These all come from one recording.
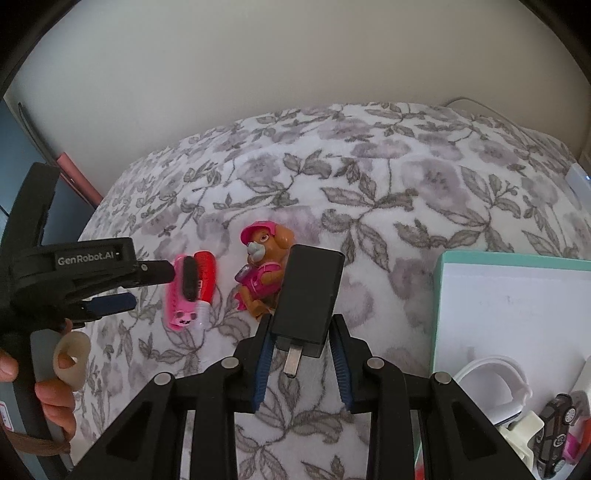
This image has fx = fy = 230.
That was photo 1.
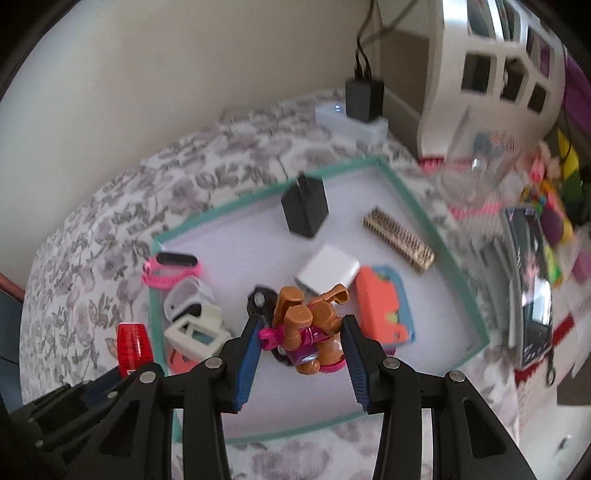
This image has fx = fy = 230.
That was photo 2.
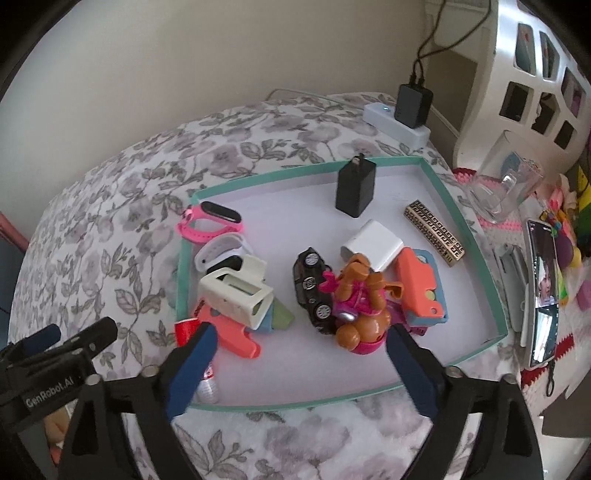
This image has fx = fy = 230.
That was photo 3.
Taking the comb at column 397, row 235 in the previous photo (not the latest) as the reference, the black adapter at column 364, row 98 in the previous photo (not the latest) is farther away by 31 mm.
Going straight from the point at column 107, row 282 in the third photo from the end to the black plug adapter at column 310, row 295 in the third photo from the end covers 117 mm.
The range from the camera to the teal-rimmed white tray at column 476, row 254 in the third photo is 176 mm.
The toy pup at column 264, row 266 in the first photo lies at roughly 167 mm from the camera.
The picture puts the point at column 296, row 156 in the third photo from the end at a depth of 265 mm.
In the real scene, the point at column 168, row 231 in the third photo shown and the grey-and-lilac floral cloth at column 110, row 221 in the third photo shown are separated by 152 mm, point to point.
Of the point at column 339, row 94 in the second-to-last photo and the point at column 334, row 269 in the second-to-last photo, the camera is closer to the point at column 334, row 269 in the second-to-last photo.
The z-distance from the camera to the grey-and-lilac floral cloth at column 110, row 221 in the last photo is 282 mm.
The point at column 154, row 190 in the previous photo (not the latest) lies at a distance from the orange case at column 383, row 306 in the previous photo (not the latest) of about 392 mm.
